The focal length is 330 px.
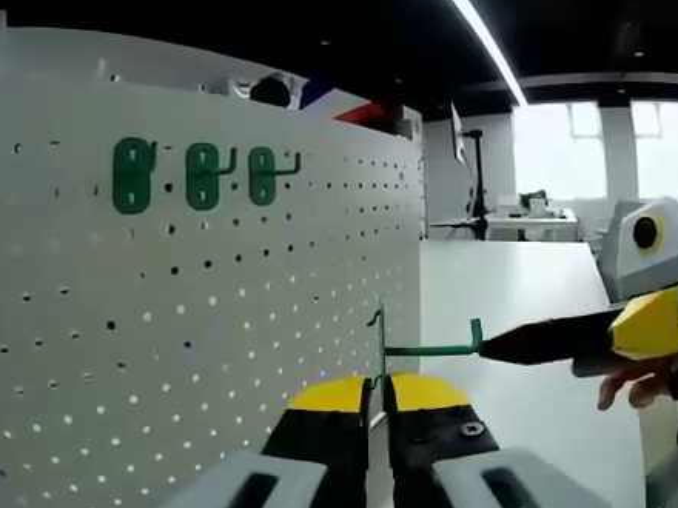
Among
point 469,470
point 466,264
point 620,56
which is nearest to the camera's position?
point 469,470

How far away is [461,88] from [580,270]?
4.377 meters

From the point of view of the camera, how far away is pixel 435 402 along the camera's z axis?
3.17 inches

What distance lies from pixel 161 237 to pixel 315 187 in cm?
14.8

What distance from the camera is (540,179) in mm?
4350

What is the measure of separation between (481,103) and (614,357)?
18.343ft

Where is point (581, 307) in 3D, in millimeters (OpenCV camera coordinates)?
(611, 153, 656)

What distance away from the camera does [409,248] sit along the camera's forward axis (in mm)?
436

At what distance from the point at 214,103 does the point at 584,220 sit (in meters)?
5.484

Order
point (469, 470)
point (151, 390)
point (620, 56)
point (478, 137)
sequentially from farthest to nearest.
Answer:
point (620, 56), point (478, 137), point (151, 390), point (469, 470)

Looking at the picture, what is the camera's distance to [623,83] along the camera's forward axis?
121.51 inches

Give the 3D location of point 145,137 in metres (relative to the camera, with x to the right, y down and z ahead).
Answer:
(-0.120, -0.067, 0.165)

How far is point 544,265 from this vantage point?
3.646 ft

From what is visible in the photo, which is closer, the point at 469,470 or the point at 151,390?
the point at 469,470

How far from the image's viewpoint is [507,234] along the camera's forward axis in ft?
11.388

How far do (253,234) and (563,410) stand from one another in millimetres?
448

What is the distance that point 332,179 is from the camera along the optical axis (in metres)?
0.303

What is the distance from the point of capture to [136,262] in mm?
170

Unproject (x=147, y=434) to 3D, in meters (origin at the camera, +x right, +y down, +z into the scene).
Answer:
(-0.134, 0.126, 0.170)

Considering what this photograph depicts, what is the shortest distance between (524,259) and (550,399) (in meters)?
1.049

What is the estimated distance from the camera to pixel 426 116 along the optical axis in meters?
5.072

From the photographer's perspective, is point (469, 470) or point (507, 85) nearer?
point (469, 470)

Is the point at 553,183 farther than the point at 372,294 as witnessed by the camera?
Yes
